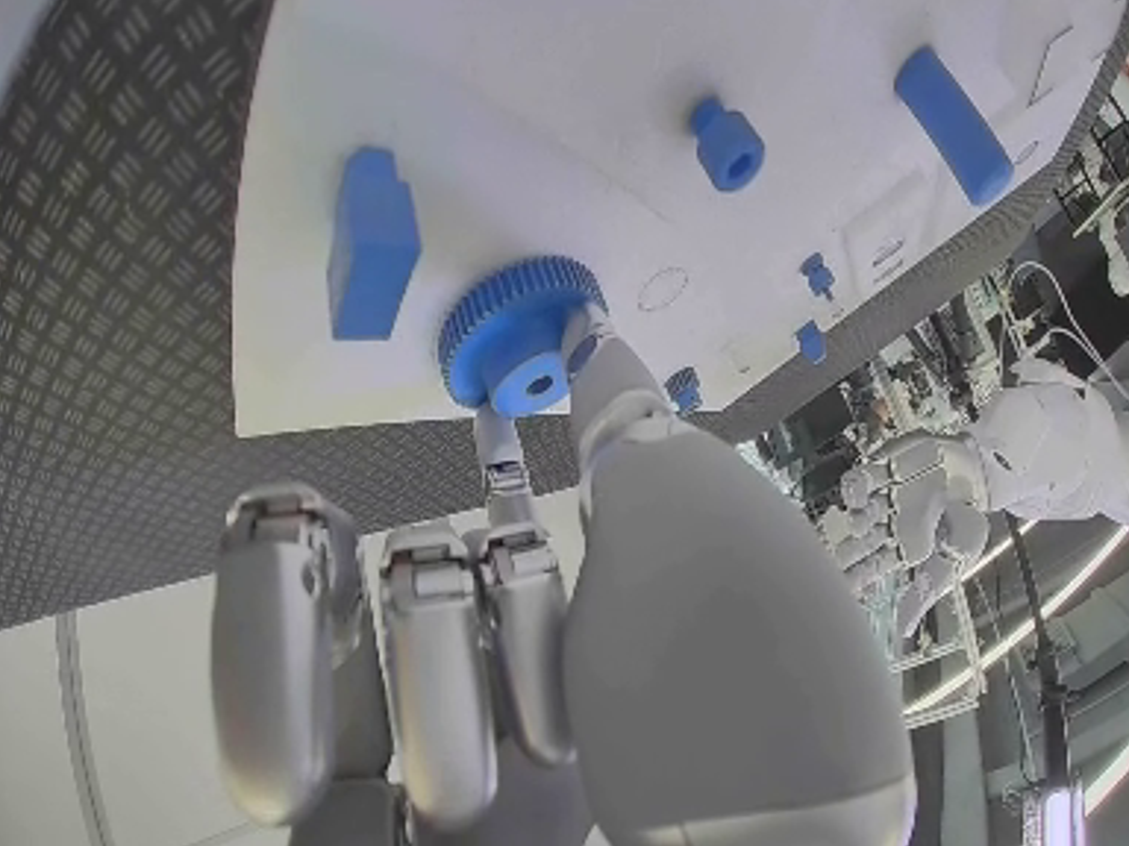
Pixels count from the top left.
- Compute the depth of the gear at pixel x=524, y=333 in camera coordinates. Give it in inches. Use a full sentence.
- From the viewpoint of this photo, the gear at pixel x=524, y=333 is 4.5 in away.
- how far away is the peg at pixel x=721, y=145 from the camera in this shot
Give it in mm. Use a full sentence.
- The estimated depth of the peg at pixel x=721, y=145 from the camera is 69 mm.
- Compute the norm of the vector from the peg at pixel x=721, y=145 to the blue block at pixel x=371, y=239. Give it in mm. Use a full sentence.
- The straight-line distance between the peg at pixel x=721, y=145 and the blue block at pixel x=371, y=239 is 68 mm.
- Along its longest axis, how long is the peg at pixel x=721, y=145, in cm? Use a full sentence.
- The overall length of the peg at pixel x=721, y=145 works out to 1.9 cm.
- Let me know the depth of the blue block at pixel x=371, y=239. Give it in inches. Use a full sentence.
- The camera sees the blue block at pixel x=371, y=239 at a depth of 2.1 in.
